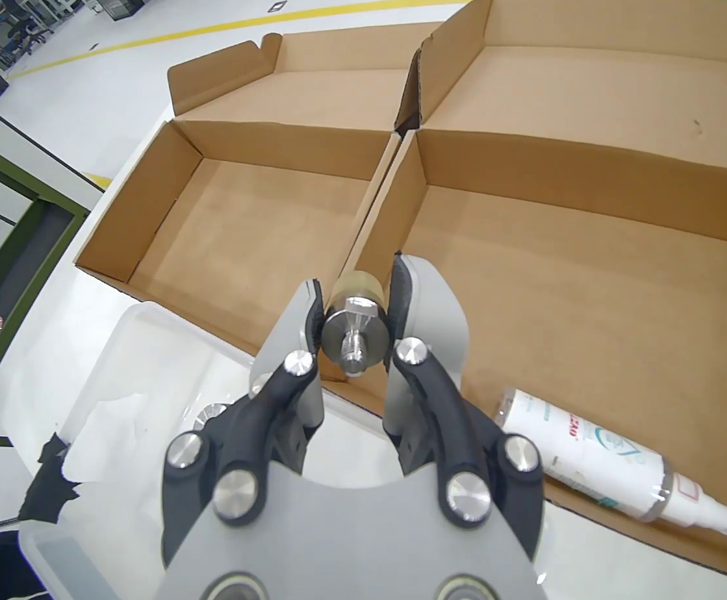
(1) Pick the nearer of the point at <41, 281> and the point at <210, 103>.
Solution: the point at <210, 103>
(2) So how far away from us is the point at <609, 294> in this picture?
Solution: 21.6 centimeters
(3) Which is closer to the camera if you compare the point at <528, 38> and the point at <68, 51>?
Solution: the point at <528, 38>
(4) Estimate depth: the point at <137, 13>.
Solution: 272.6 centimeters
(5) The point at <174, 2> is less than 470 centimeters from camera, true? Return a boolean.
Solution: true
